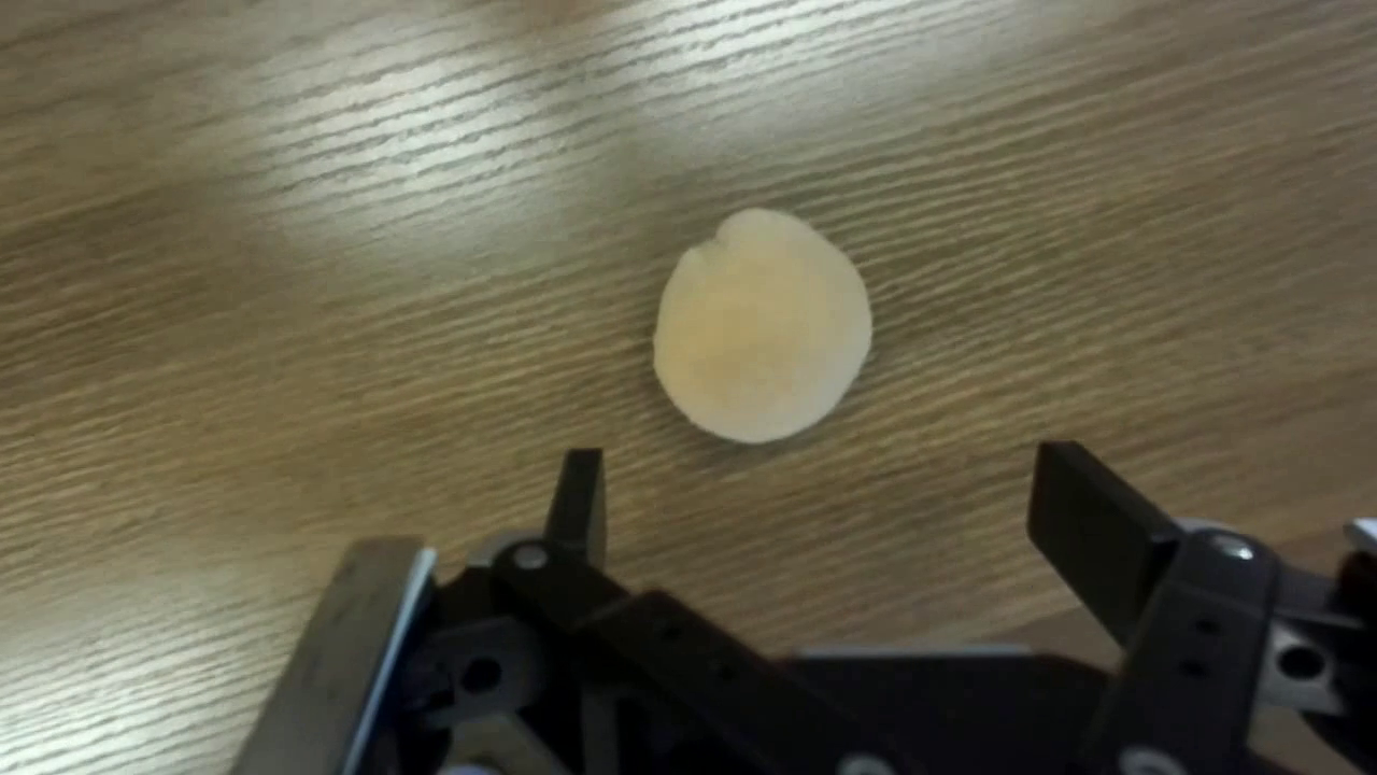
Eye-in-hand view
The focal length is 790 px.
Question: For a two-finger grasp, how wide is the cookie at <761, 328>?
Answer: 5.5 cm

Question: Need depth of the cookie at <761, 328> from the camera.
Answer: 20.4 cm

